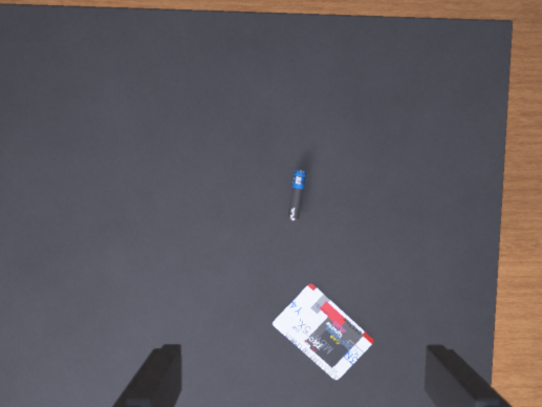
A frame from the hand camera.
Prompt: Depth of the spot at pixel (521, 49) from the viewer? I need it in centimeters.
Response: Estimated at 124.7 centimeters.

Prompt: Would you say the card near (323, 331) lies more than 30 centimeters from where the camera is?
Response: yes

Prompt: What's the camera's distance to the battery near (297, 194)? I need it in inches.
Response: Roughly 14.4 inches.

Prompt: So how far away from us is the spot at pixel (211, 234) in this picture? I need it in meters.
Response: Close to 0.377 meters.

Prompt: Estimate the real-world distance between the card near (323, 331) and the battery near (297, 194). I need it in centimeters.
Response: Straight line: 13.5 centimeters.

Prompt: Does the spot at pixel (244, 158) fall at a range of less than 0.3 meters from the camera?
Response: no

